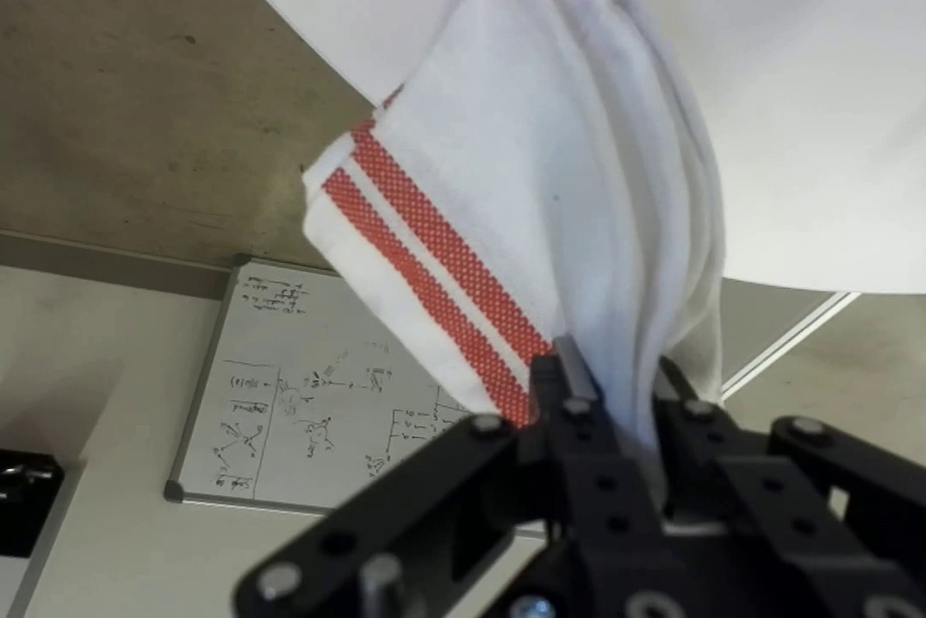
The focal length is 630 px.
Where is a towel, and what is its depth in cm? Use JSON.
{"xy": [512, 220], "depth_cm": 16.9}
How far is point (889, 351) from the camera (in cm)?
162.1
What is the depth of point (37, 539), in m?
1.19
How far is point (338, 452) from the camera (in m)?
1.48
